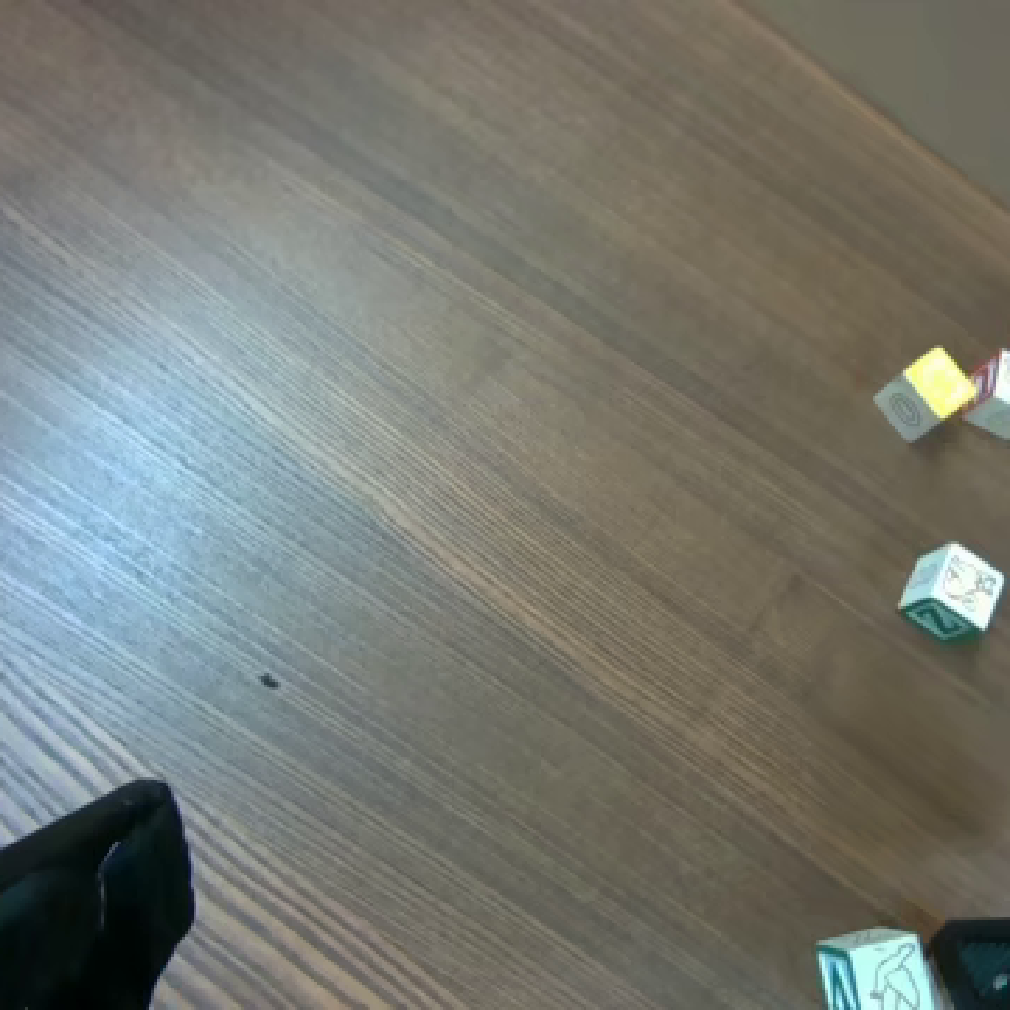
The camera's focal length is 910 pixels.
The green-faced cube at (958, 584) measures 3.7cm across.
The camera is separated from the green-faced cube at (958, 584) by 40.5cm.
